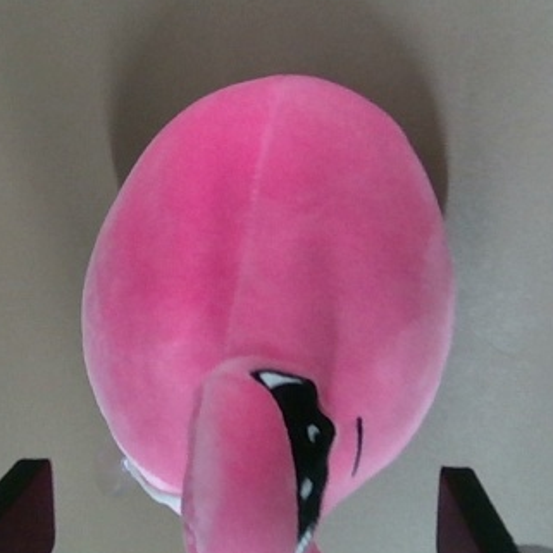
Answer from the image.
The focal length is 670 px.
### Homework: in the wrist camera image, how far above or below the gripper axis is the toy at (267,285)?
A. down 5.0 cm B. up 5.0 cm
B

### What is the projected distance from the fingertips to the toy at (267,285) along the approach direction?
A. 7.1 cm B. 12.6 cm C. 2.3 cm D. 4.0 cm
D

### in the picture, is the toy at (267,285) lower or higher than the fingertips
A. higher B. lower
A

